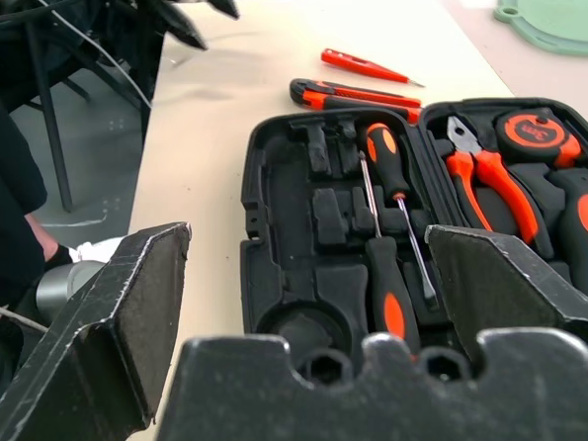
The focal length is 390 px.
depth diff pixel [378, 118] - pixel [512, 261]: 29 centimetres
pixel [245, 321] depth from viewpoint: 24 centimetres
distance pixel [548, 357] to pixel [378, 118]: 33 centimetres
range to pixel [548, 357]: 5 centimetres
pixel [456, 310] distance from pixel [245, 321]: 17 centimetres
